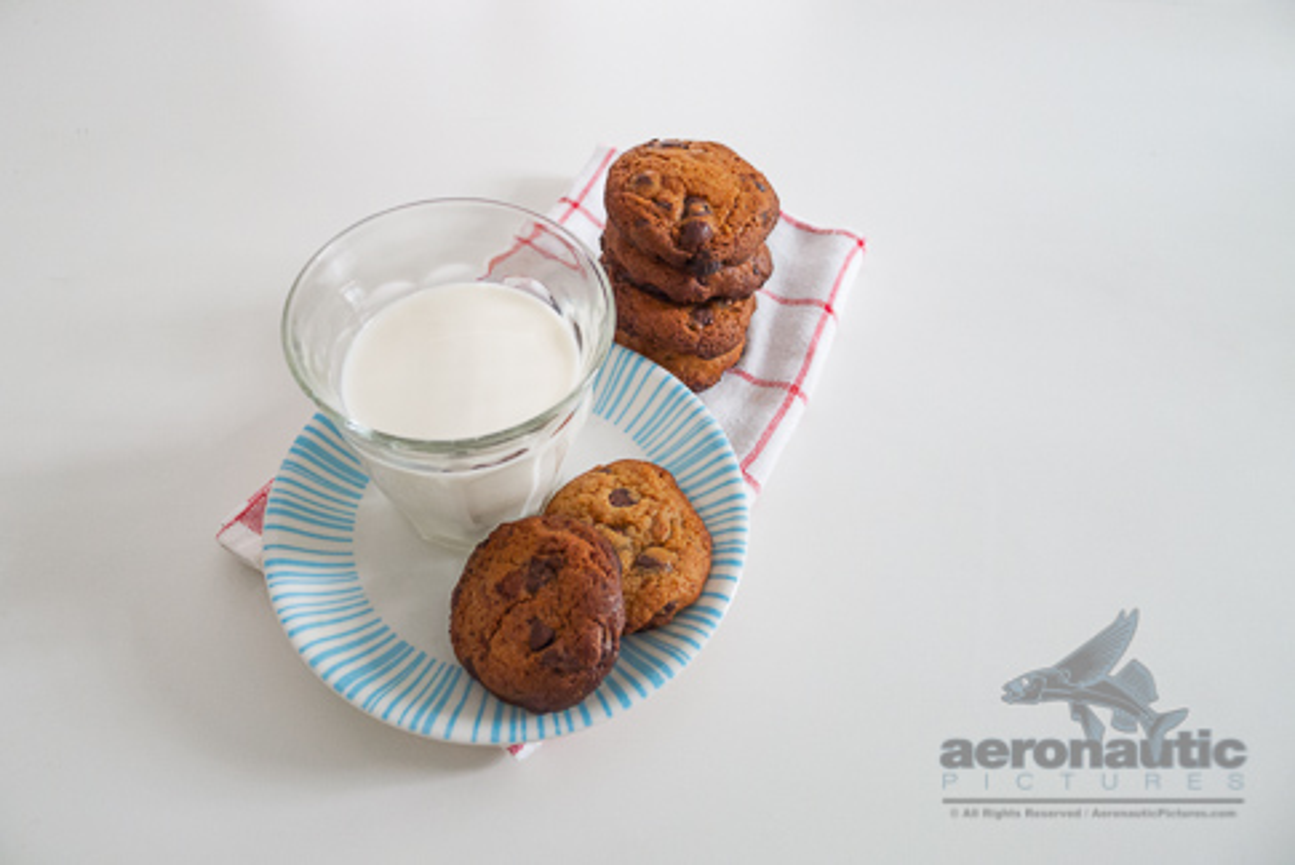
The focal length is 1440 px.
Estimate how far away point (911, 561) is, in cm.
49.1
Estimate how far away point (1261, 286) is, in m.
0.582
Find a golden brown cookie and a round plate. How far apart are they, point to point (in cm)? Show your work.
Golden brown cookie: at (540, 612), depth: about 41.5 cm
Round plate: at (409, 580), depth: about 45.4 cm
Difference in the image plane: about 4.4 cm
Depth difference = 45.4 - 41.5 = 3.9 cm
Straight-line distance = sqrt(difference in the image plane^2 + depth difference^2) = sqrt(4.4^2 + 3.9^2) = 5.9 cm
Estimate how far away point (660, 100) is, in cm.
65.5
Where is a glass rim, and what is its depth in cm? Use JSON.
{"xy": [473, 439], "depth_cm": 40.6}
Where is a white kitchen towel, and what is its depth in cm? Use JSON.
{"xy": [740, 388], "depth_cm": 52.4}
